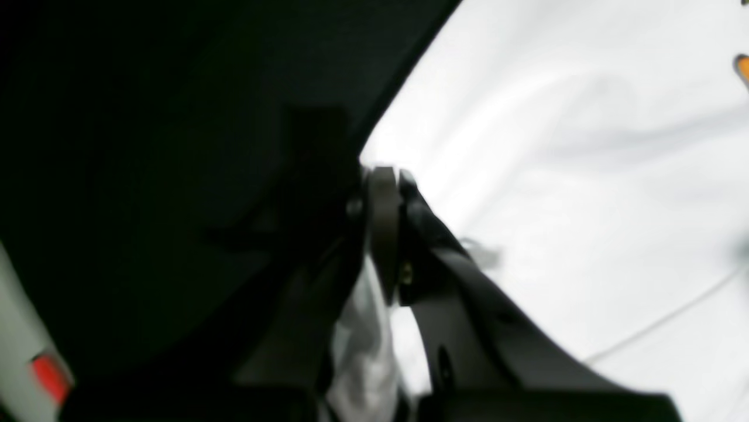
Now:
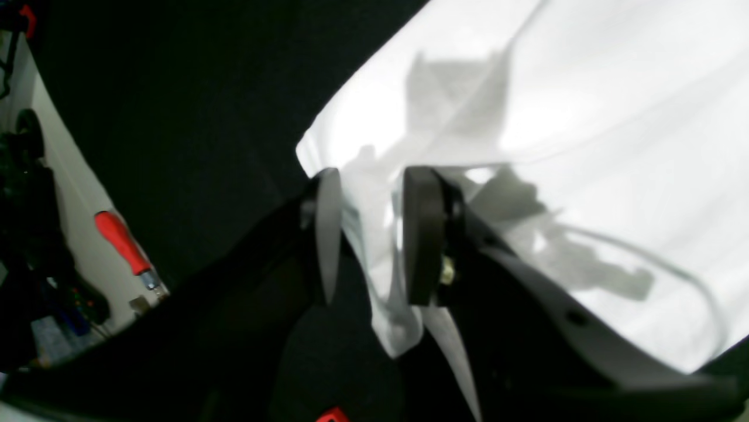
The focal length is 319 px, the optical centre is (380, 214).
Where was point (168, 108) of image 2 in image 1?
[167, 264]
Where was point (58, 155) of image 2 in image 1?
out of view
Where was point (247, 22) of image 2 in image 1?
[307, 214]
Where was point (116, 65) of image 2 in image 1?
[89, 201]
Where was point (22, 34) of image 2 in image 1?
out of view
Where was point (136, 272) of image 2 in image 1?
out of view
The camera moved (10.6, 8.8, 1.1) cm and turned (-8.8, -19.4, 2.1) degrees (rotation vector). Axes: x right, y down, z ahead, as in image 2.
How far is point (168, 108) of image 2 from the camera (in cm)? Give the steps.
In image 1: (167, 264)
Lens distortion: small
With the camera's turn undone = (167, 264) rotated by (8.8, 19.4, -2.1) degrees = (301, 215)
Shift in x = 301 - 168 = 133 px
Pixels from centre = 301 - 380 = -79 px
Depth = (focal length · move right - pixels from centre · move ahead) / shift = (319 · 10.6 - (-79) · 1.1) / 133 = (3381.4 - (-86.9)) / 133 = 3468.3 / 133 = 26.1 cm
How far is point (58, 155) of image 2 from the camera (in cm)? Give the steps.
In image 1: out of view, so can't triangulate
Estimated depth ≈ 37.1 cm
